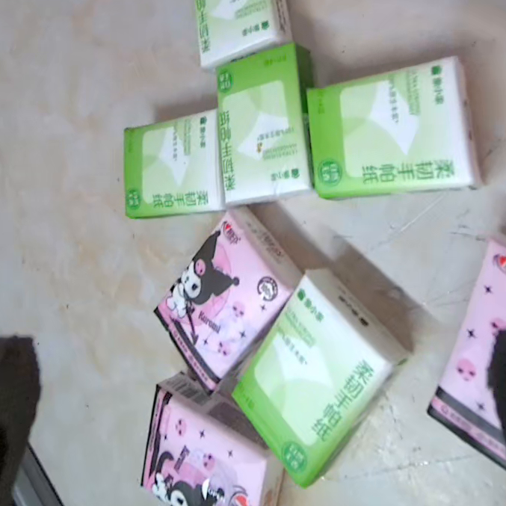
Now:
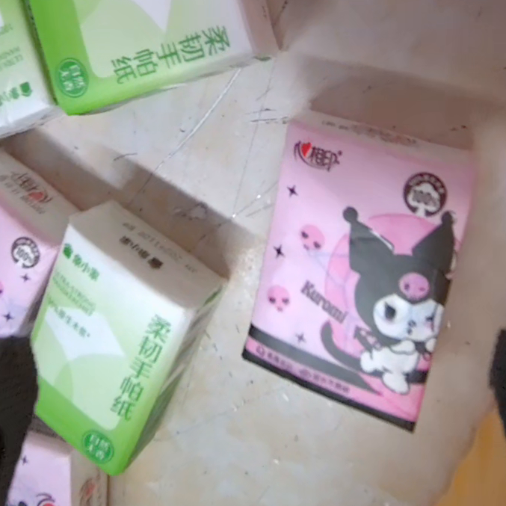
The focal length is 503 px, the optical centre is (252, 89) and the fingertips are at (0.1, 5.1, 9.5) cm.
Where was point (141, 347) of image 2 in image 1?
[347, 382]
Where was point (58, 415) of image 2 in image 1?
[268, 423]
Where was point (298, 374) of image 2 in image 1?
[475, 437]
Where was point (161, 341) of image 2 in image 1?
[363, 382]
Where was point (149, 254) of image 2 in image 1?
[358, 314]
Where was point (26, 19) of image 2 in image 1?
[304, 127]
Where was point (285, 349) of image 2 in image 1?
[466, 413]
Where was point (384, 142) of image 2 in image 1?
out of view
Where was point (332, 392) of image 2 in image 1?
[502, 460]
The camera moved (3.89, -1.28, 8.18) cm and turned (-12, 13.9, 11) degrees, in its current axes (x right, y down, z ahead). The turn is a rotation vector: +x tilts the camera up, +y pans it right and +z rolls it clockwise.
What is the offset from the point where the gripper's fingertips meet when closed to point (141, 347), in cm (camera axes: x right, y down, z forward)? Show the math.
Same point in image 1: (347, 382)
Lens distortion: small
Without the rotation = (347, 382) rotated by (12, -13.9, -11) degrees = (260, 240)
Parallax in x = 260 - 141 = 119 px
Pixels from centre = 260 - 252 = 8 px
Depth = (focal length * move right - pixels from centre * move ahead) / parallax = (503 * 3.89 - 8 * 8.18) / 119 = (1956.67 - 65.44) / 119 = 1891.23 / 119 = 15.9 cm
Right of the camera ~ -3.5 cm
Down from the camera ~ 7.6 cm
Offset = (right, down, depth) - fingertips = (-3.5, 7.6, 15.9) - (0.1, 5.1, 9.5) = (-3.6, 2.5, 6.4) cm
Between the fingers? no
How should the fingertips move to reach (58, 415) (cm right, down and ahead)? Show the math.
Same point in image 1: (268, 423)
Lens distortion: small
Without the rotation = (268, 423) rotated by (12, -13.9, -11) degrees = (198, 293)
Parallax in x = 198 - 58 = 140 px
Pixels from centre = 198 - 252 = -54 px
Depth = (focal length * move right - pixels from centre * move ahead) / parallax = (503 * 3.89 - (-54) * 8.18) / 140 = (1956.67 - (-441.72)) / 140 = 2398.39 / 140 = 17.1 cm
Right of the camera ~ -6.6 cm
Down from the camera ~ 10.4 cm
Offset = (right, down, depth) - fingertips = (-6.6, 10.4, 17.1) - (0.1, 5.1, 9.5) = (-6.7, 5.3, 7.6) cm
Between the fingers? no
